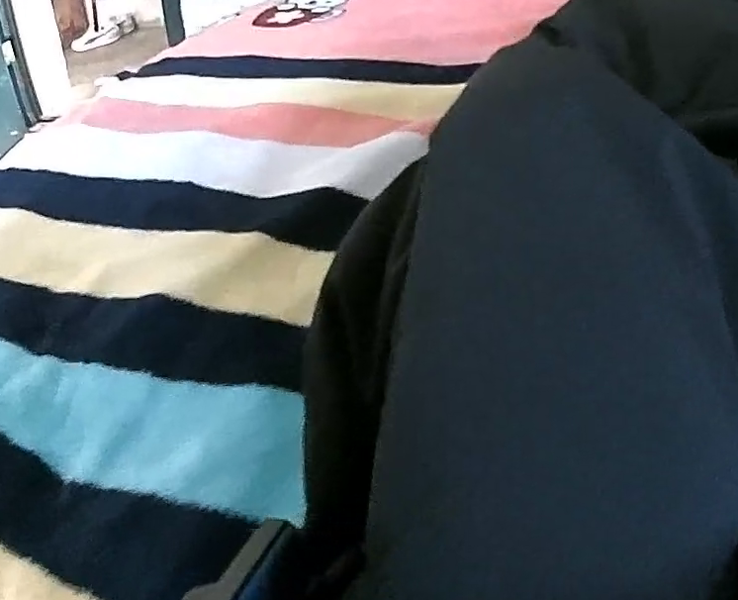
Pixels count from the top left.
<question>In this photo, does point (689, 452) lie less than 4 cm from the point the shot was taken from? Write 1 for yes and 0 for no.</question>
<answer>0</answer>
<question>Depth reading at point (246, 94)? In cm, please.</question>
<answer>39.8 cm</answer>
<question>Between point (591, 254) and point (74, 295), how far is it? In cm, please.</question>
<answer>24.8 cm</answer>
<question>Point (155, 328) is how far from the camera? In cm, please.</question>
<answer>23.8 cm</answer>
